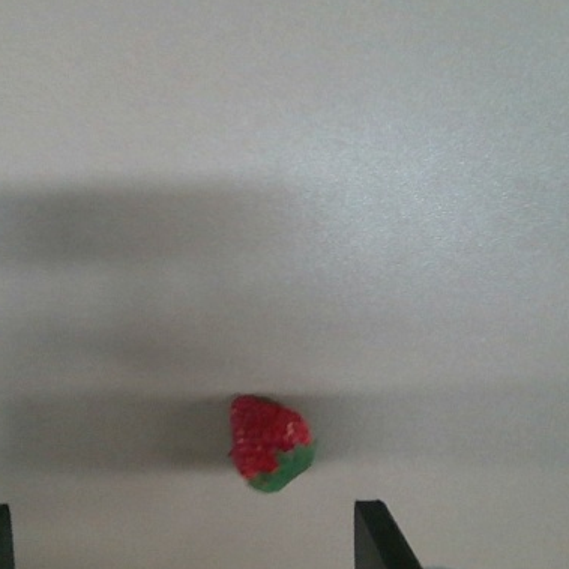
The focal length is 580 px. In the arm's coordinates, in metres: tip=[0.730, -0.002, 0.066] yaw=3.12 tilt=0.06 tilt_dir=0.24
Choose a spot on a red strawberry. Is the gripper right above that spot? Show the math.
Red strawberry: pixel (273, 445)
Spot straight below the gripper: (204, 420)
Gap right in the image ~ 0.027 m
Gap up in the image ~ 0.001 m
Image right, in the arm's axes = (cos(yaw), sin(yaw)) = (cos(3.12), sin(3.12)) = (-1.000, 0.022)
Image up, in the arm's axes = (-sin(yaw), cos(yaw)) = (-0.022, -1.000)
Move = gap right * image right + gap up * image up = 0.027 * (-1.000, 0.022) + 0.001 * (-0.022, -1.000) = (-0.027, 0.000) m
Goal = tip + move = (0.730, -0.002) + (-0.027, 0.000) = (0.703, -0.002) m
Length of the move = sqrt((-0.027)**2 + 0.000**2) = 0.027 m
Lined up (within 0.02 m)? 0.027 >= 0.02, so no
